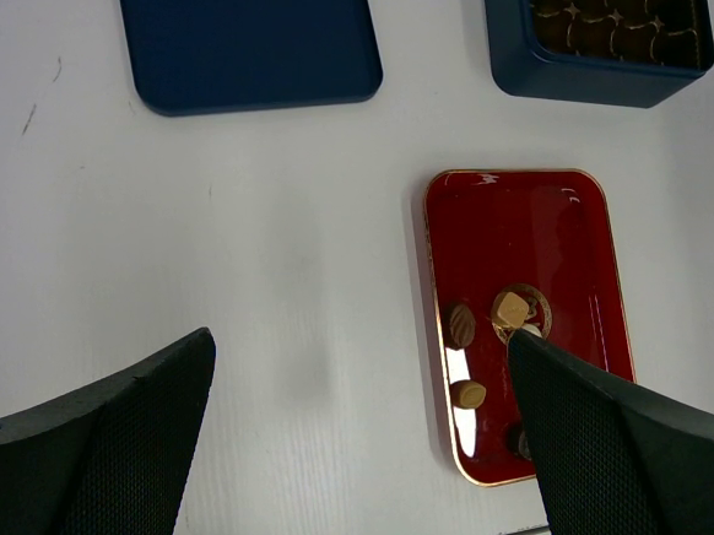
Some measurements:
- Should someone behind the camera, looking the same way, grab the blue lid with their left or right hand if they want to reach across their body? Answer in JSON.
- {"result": "right"}
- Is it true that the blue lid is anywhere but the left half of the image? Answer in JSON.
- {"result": "no"}
